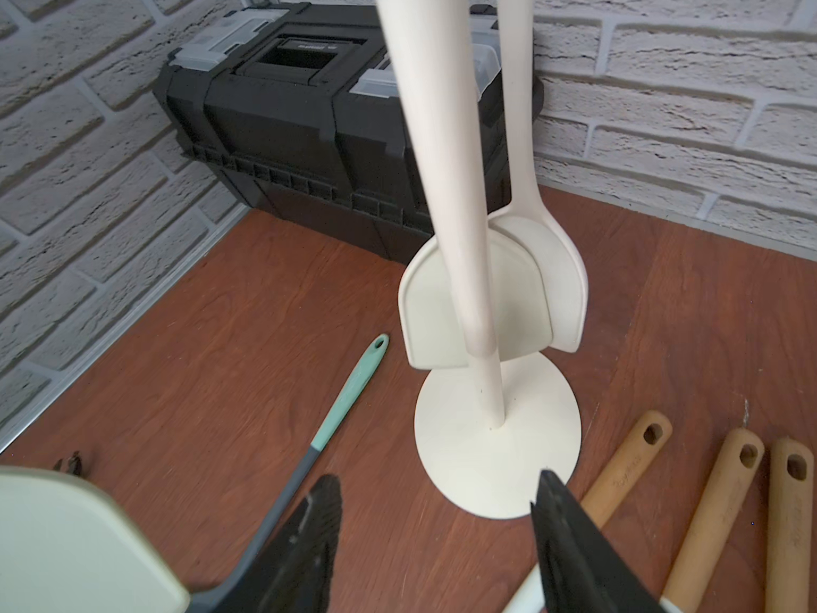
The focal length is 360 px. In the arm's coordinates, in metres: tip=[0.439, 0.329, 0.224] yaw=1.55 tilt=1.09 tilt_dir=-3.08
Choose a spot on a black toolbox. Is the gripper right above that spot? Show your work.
Black toolbox: at (274, 94)
Spot straight below the gripper: (484, 539)
Offset right in the picture ≈ -0.164 m
Offset up in the picture ≈ 0.314 m
Picture right, in the arm's axes = (cos(yaw), sin(yaw)) = (cos(1.55), sin(1.55)) = (0.021, 1.000)
Picture up, in the arm's axes = (-sin(yaw), cos(yaw)) = (-1.000, 0.021)
Move = offset right × picture right + offset up × picture up = -0.164 × (0.021, 1.000) + 0.314 × (-1.000, 0.021) = (-0.317, -0.157) m
Target = tip + move = (0.439, 0.329) + (-0.317, -0.157) = (0.122, 0.172) m
Length of the move = √((-0.317)² + (-0.157)²) = 0.354 m
Lined up (within 0.02 m)? 0.354 ≥ 0.02, so no
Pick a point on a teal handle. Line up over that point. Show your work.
Teal handle: at (369, 360)
Spot straight below the gripper: (484, 539)
Offset right in the picture ≈ -0.104 m
Offset up in the picture ≈ 0.138 m
Picture right, in the arm's axes = (cos(yaw), sin(yaw)) = (cos(1.55), sin(1.55)) = (0.021, 1.000)
Picture up, in the arm's axes = (-sin(yaw), cos(yaw)) = (-1.000, 0.021)
Move = offset right × picture right + offset up × picture up = -0.104 × (0.021, 1.000) + 0.138 × (-1.000, 0.021) = (-0.140, -0.101) m
Target = tip + move = (0.439, 0.329) + (-0.140, -0.101) = (0.299, 0.228) m
Length of the move = √((-0.140)² + (-0.101)²) = 0.173 m
Lined up before the move (within 0.02 m)? 0.173 ≥ 0.02, so no
